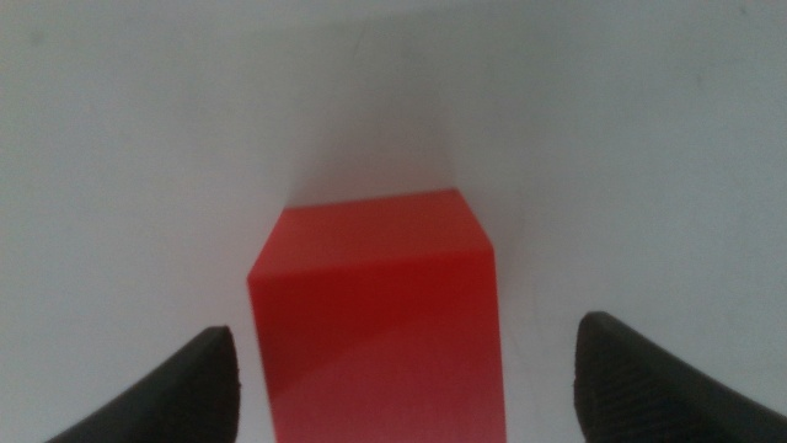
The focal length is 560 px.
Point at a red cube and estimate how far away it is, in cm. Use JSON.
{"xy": [374, 313], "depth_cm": 11.3}
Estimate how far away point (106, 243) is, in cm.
16.2
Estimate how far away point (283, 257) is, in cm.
12.1
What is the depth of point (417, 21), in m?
0.153
